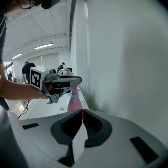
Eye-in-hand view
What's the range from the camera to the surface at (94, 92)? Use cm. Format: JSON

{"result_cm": 64.2}

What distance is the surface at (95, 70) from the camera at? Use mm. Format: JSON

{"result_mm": 548}

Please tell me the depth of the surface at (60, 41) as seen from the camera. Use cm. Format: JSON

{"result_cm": 228.6}

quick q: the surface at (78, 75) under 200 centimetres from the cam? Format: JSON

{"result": true}

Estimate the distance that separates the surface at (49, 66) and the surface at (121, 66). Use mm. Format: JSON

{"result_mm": 4587}

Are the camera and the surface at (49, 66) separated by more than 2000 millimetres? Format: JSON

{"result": true}

